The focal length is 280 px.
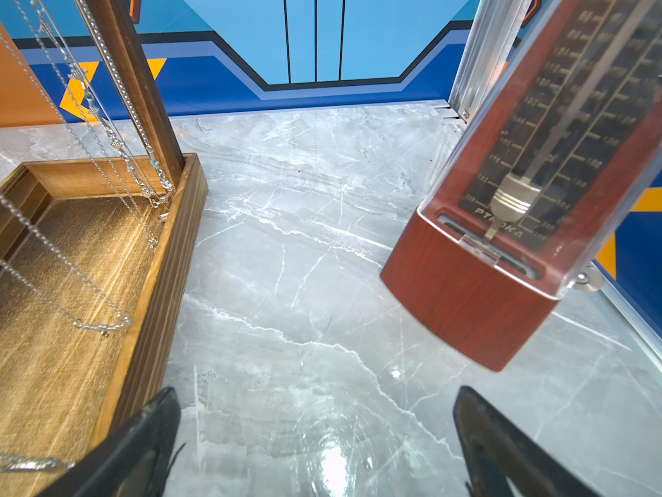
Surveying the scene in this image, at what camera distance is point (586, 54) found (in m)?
0.097

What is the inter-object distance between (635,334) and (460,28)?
38.7cm

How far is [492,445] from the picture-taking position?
0.079m

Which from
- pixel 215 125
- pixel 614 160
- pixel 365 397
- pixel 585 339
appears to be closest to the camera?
pixel 614 160

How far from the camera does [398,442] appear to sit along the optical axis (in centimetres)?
15.3

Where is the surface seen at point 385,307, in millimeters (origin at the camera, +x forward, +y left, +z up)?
(201, -38, -39)

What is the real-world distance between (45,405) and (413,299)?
0.746 feet

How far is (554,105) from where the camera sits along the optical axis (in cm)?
10.8

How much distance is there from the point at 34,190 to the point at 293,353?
274 mm

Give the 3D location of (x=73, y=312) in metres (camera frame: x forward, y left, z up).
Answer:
(0.186, 0.181, -0.042)

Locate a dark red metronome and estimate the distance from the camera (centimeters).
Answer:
(529, 194), 12.6 centimeters

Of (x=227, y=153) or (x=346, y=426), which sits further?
(x=227, y=153)

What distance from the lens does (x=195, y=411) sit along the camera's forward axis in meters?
0.156

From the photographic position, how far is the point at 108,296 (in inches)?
7.69

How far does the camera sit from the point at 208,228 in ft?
0.789

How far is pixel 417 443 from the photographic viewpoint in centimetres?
15.3

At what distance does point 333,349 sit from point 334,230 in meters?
0.100

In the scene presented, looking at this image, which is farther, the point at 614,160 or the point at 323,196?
the point at 323,196
